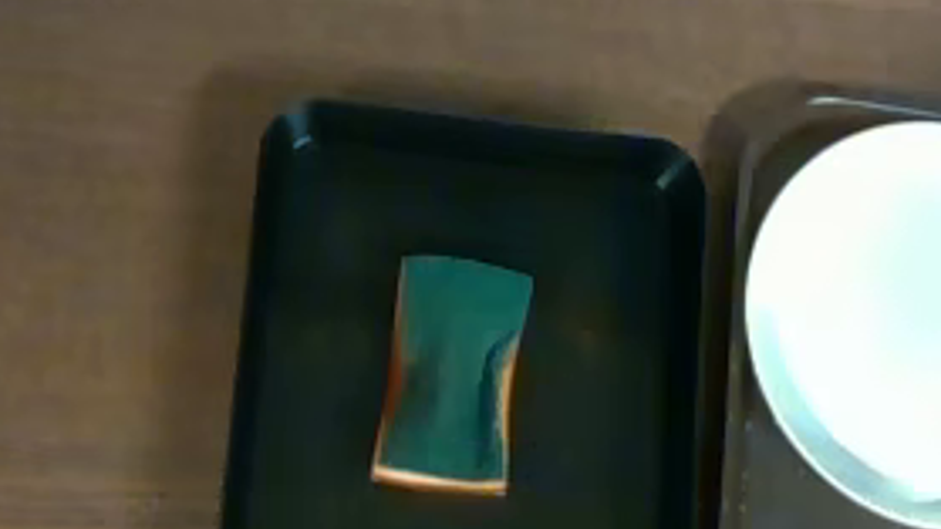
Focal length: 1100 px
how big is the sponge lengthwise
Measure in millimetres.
98 millimeters
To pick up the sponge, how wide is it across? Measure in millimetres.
51 millimeters
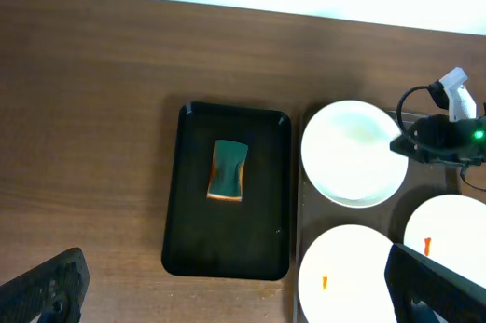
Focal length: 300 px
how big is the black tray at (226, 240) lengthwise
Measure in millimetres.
277 millimeters
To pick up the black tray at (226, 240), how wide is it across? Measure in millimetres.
198 millimeters
